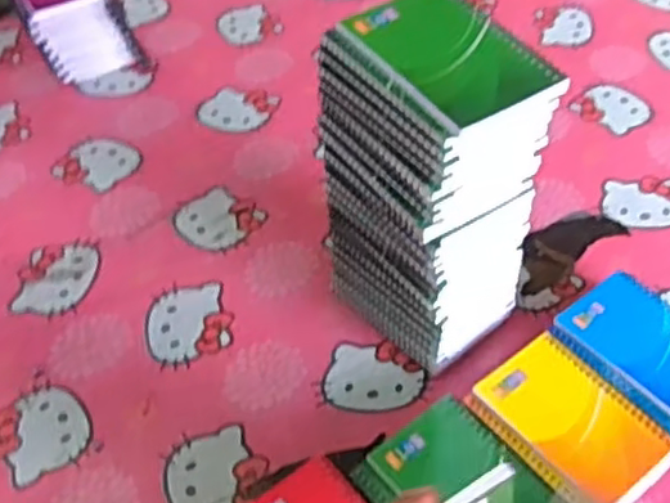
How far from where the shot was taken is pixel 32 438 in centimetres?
68.9

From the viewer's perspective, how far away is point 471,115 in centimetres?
46.6

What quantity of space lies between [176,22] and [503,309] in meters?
0.616

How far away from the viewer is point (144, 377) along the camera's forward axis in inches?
28.25

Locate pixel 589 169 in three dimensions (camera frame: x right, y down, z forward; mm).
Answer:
(262, -84, 839)

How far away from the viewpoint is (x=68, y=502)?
646 mm

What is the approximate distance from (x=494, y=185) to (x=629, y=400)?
0.210 metres

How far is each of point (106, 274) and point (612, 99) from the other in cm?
56.2

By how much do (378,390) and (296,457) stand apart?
8.5cm

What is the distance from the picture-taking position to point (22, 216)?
33.94 inches

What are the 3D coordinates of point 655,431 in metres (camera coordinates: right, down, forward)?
(0.234, 0.131, 0.596)

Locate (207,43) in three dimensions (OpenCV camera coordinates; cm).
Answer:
(-15.3, -25.8, 105.2)

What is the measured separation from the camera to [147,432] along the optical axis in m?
0.682

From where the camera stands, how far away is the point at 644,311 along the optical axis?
67.1cm

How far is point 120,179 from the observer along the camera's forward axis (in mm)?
888

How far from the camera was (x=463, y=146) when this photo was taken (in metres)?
0.473

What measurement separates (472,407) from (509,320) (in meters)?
0.106
